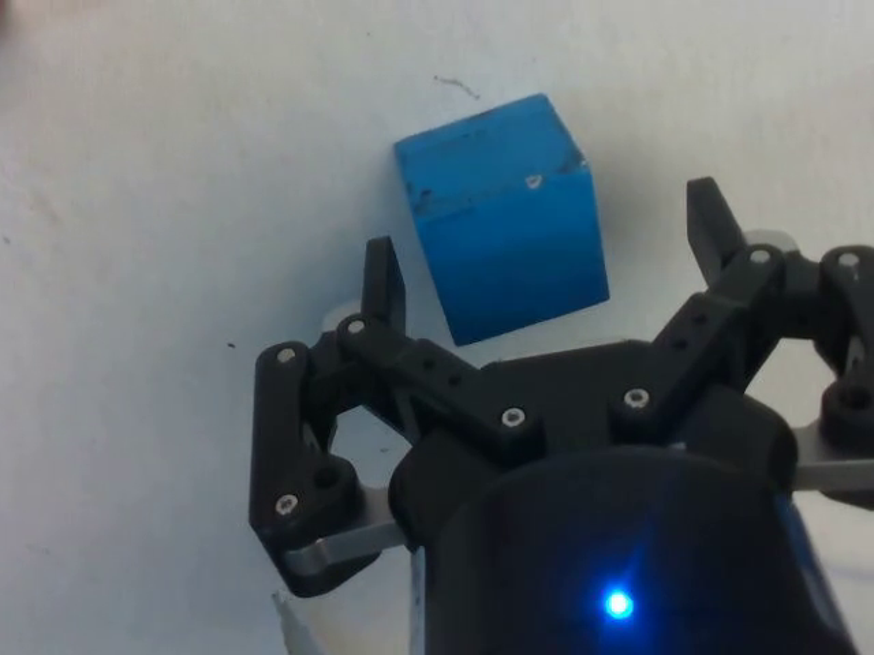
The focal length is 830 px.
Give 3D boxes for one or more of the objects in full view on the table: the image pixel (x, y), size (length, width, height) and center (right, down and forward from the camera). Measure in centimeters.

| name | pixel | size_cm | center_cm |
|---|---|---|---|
| blue cube | [501, 199] | [4.9, 4.7, 5.0] | [1.9, -3.5, 25.6] |

